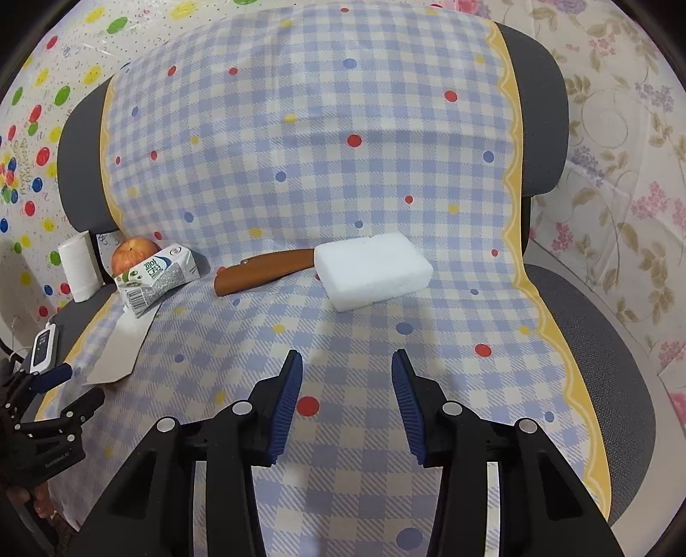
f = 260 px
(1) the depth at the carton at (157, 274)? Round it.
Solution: I'd say 26 cm.
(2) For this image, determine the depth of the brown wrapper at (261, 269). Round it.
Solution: Its depth is about 28 cm.
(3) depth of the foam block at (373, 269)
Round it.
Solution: 24 cm, roughly.
